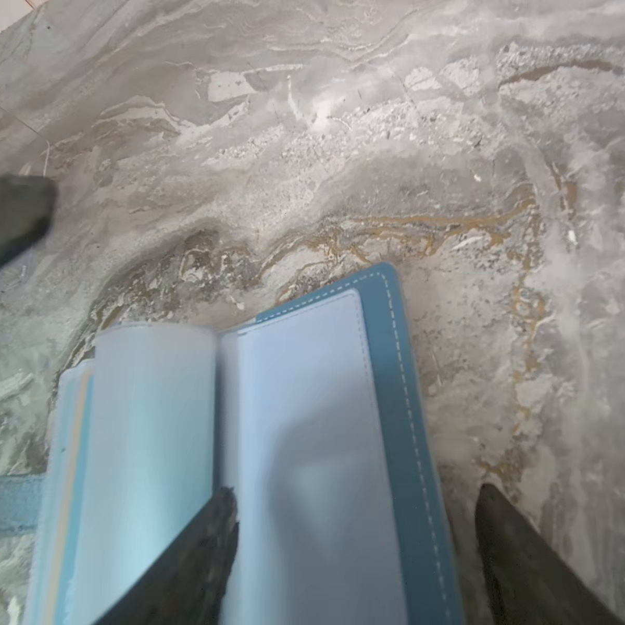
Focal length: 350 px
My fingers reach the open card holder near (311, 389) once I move 1 cm left, 2 cm up and 2 cm forward.
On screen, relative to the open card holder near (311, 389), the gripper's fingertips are lower.
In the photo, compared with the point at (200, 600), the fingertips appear higher.
